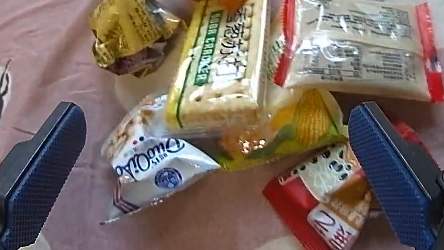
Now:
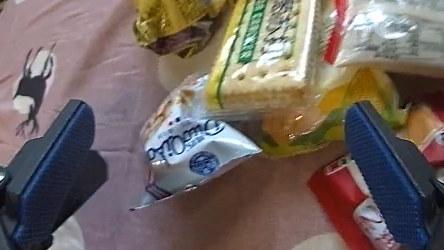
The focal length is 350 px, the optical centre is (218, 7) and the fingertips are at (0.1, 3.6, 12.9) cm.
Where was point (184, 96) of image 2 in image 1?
[145, 116]
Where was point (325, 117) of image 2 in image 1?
[277, 133]
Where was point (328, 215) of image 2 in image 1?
[284, 220]
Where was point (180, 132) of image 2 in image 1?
[144, 150]
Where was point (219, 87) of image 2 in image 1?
[178, 108]
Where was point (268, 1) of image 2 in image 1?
[220, 25]
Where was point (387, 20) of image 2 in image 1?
[331, 45]
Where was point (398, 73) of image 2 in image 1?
[342, 93]
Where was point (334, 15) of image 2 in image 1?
[283, 38]
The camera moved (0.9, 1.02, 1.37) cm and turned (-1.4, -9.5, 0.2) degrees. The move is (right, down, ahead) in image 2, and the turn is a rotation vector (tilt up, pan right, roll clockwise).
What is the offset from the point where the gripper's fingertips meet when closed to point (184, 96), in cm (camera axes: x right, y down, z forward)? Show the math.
In image 1: (145, 116)
Lens distortion: too large to triangulate
Depth ≈ 18.7 cm
Right of the camera ≈ -1.9 cm
Down from the camera ≈ 4.9 cm
Offset = (right, down, depth) - fingertips = (-1.9, 4.9, 18.7) - (0.1, 3.6, 12.9) = (-2.0, 1.3, 5.8) cm
Would closing now pinch that exact spot? no
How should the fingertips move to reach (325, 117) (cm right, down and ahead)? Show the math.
In image 1: (277, 133)
Lens distortion: too large to triangulate
Depth ≈ 16.1 cm
Right of the camera ≈ 5.3 cm
Down from the camera ≈ 5.4 cm
Offset = (right, down, depth) - fingertips = (5.3, 5.4, 16.1) - (0.1, 3.6, 12.9) = (5.2, 1.8, 3.2) cm
Would closing now pinch that exact spot? no
